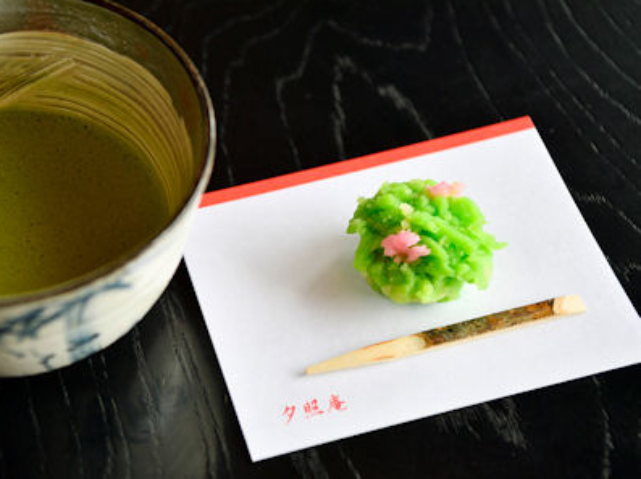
- depth of pixel (569, 49): 520 millimeters
- spatial distance the bamboo skewer at (451, 334) to the pink flower decoration on sweet at (404, 245): 32 millimeters
- nearest to cam (the pink flower decoration on sweet at (404, 245)|pixel (365, 126)): the pink flower decoration on sweet at (404, 245)
- the bamboo skewer depth (from camera): 436 millimeters
- spatial distance the green wagashi sweet at (422, 241) to pixel (569, 49): 130 millimeters
- distance from camera to the green wagashi sweet at (422, 241): 431 millimeters
- distance camera to pixel (443, 250): 429 millimeters
